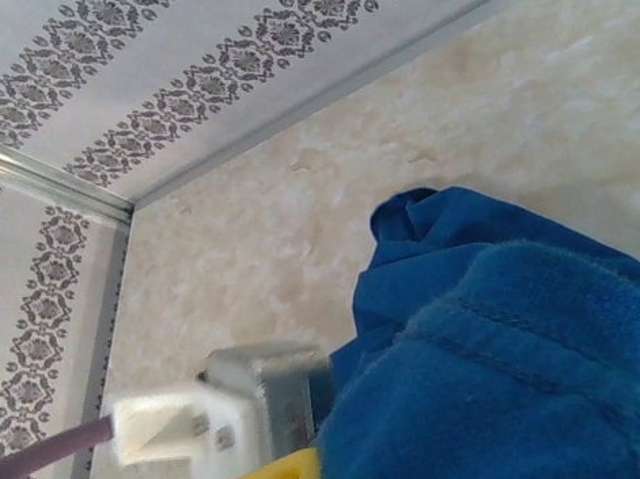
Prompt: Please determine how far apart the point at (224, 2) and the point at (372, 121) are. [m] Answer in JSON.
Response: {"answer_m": 0.185}

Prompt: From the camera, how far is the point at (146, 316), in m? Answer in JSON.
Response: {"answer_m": 0.700}

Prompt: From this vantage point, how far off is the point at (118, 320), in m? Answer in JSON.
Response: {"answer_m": 0.749}

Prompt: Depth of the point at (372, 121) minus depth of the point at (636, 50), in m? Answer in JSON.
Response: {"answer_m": 0.156}

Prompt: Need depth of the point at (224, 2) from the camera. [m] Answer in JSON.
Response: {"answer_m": 0.534}

